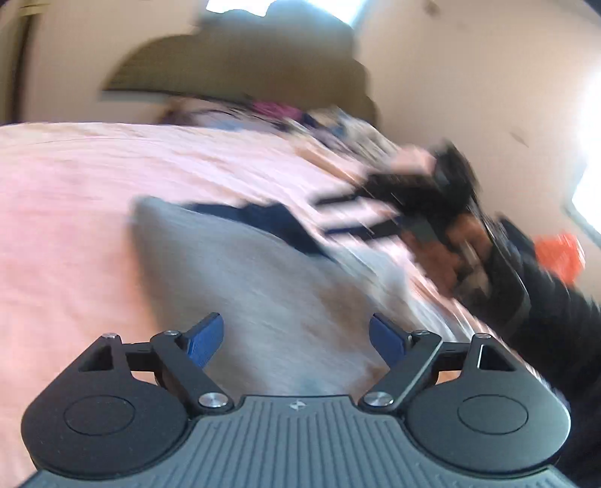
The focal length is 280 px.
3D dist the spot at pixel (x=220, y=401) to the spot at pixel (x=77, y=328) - 17 centimeters.
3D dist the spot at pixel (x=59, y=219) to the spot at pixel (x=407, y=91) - 227 centimeters.
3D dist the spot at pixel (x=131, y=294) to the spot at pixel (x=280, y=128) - 114 centimeters.
